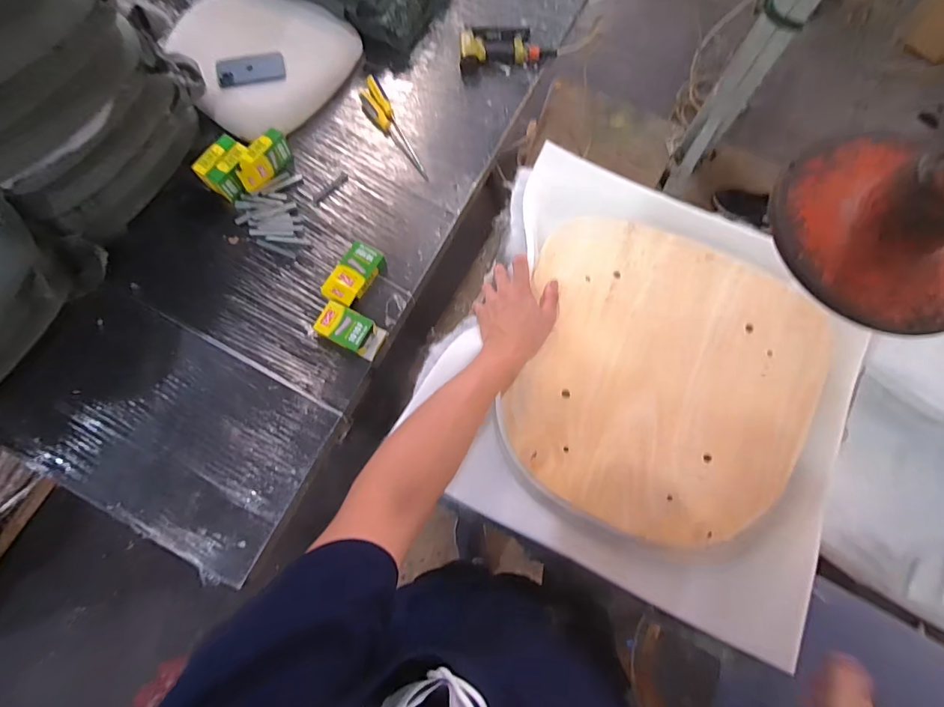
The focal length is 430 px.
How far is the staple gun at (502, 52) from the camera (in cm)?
113.6
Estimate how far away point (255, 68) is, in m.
1.03
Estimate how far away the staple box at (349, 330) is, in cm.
92.9
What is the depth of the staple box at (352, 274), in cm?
96.1
